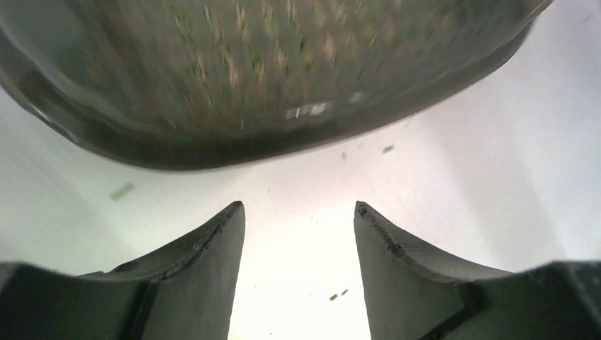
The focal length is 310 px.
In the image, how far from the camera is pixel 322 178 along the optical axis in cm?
20.1

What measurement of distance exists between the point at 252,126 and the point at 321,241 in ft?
0.29

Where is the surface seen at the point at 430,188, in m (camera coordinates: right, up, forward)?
(0.099, -0.013, 0.234)

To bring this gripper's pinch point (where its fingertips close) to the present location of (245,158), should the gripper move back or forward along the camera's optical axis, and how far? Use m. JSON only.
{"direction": "forward", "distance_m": 0.032}

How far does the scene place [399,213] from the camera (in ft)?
0.74

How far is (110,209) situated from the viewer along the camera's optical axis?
0.524 ft

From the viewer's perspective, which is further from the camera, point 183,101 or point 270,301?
point 270,301

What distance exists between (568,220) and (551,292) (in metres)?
0.36

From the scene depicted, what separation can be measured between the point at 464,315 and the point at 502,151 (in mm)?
251

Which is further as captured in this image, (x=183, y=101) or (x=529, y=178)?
(x=529, y=178)

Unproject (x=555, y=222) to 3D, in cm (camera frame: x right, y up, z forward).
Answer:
(24.8, -5.0, 29.5)

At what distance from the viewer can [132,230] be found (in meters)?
0.16

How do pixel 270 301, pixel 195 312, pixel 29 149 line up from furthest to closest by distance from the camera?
pixel 270 301 > pixel 29 149 > pixel 195 312

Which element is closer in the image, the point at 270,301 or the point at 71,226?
the point at 71,226

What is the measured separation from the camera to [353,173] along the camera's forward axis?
0.685 feet

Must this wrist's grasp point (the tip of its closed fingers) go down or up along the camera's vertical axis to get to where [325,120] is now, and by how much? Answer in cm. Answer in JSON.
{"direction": "up", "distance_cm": 5.0}

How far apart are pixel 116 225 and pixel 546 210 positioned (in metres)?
0.35

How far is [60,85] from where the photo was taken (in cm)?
14.5

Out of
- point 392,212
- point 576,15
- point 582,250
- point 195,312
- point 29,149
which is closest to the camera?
point 195,312

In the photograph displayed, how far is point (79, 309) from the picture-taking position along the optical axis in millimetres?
44

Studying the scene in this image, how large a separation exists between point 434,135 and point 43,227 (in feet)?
0.82

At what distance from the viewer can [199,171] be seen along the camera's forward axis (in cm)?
17.3

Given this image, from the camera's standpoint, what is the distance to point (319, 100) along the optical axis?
0.626 ft

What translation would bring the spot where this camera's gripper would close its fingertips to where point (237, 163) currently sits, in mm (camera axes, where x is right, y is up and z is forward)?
(-37, 22, 31)

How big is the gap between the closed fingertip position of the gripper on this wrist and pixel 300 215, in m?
0.05

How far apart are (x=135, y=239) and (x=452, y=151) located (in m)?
0.23

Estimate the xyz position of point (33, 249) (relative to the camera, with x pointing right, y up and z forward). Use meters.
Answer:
(-0.133, -0.039, 0.150)
